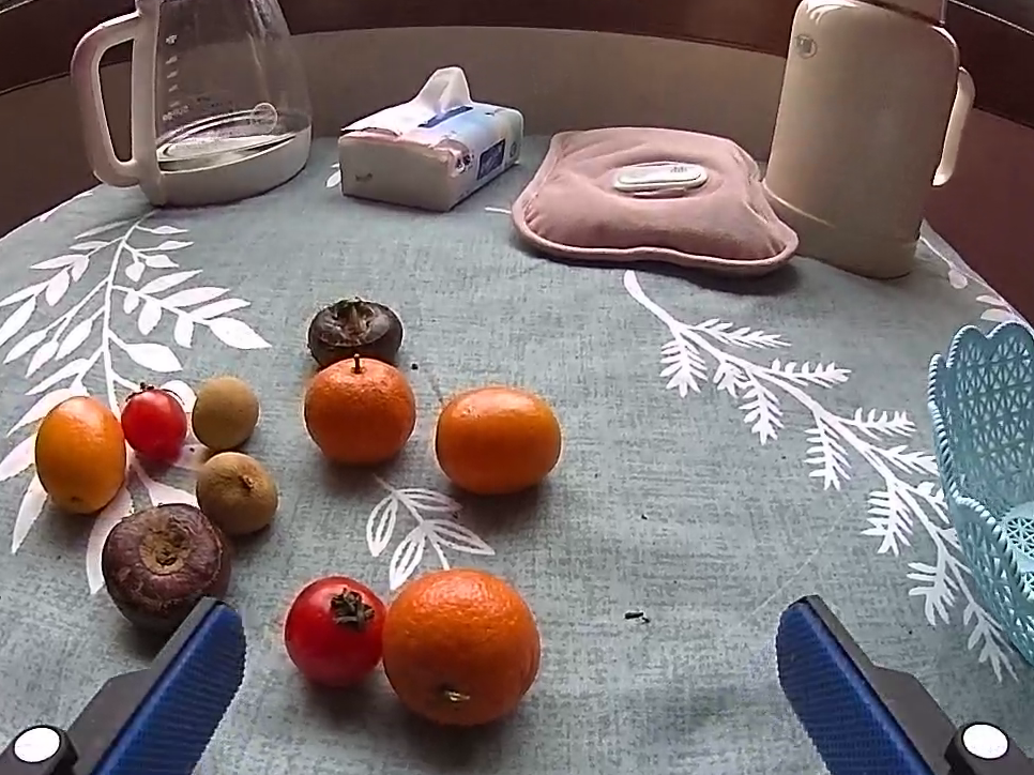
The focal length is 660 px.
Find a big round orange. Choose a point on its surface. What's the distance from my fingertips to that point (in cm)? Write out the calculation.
Where the fingertips would meet: pixel (510, 601), depth ≈ 12.9 cm
Big round orange: pixel (460, 643), depth ≈ 14.2 cm
Ahead = object depth - fingertip depth = 14.2 - 12.9 = 1.3 cm
Right of the fingertips ≈ -1.1 cm
Down from the fingertips ≈ 1.4 cm
Distance = √(ahead² + right² + down²) = √(1.3² + (-1.1)² + 1.4²) = 2.2 cm
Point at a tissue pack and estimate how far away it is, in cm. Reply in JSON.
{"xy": [425, 150], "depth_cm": 40.9}
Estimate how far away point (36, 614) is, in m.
0.168
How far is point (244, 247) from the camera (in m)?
0.368
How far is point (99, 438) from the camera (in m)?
0.201
